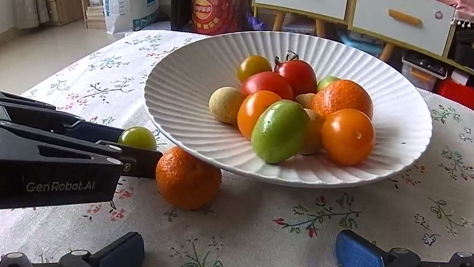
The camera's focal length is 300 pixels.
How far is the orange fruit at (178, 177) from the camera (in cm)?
16.4
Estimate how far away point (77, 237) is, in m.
0.149
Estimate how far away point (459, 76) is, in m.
0.840
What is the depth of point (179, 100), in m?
0.199
